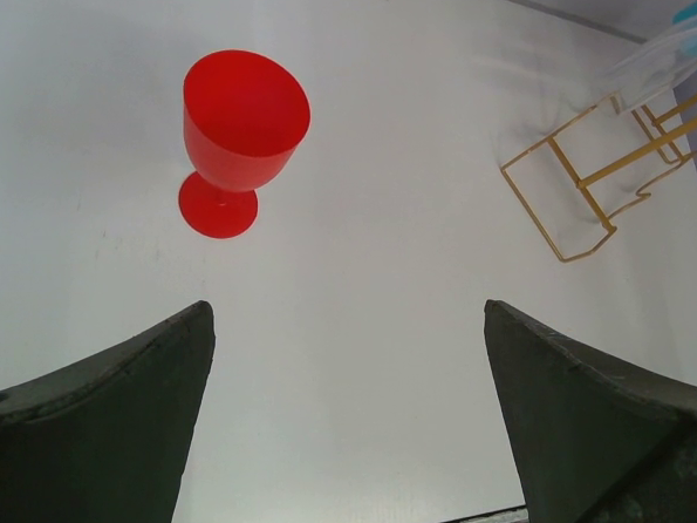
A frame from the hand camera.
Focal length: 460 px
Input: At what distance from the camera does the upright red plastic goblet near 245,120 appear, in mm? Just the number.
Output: 332
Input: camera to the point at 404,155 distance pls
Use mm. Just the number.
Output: 544
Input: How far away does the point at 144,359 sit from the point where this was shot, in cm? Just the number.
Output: 10.0
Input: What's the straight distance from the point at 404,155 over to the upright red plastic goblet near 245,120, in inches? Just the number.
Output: 10.1
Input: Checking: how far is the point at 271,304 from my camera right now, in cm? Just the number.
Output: 43.9
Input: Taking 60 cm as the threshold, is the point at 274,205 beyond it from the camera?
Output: nope
